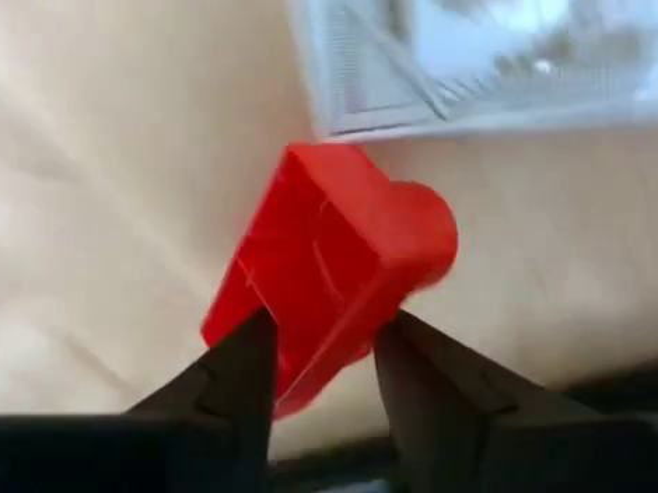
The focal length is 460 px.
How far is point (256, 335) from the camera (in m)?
0.085
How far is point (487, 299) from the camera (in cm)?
13.8
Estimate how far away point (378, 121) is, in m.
0.092
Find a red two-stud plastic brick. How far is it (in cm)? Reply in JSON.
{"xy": [350, 240], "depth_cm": 8.0}
